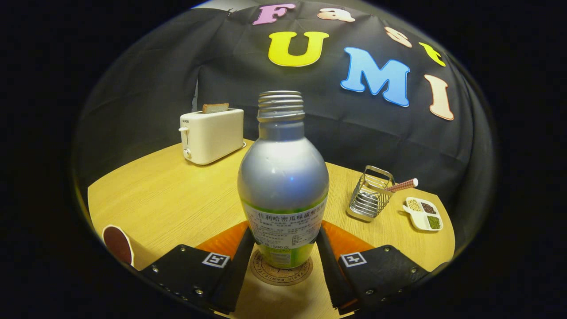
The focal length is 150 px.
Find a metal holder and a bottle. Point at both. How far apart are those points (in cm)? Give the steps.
Metal holder: pixel (370, 196), depth ≈ 26.4 cm
Bottle: pixel (282, 172), depth ≈ 7.4 cm
Difference in the image plane ≈ 19.3 cm
Depth difference = 26.4 - 7.4 = 19.0 cm
Total distance = sqrt(difference in the image plane^2 + depth difference^2) = sqrt(19.3^2 + 19.0^2) = 27.1 cm
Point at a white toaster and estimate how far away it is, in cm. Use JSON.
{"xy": [211, 131], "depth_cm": 37.2}
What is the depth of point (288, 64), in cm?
53.9
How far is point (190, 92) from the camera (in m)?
0.75
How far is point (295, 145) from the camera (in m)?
0.08
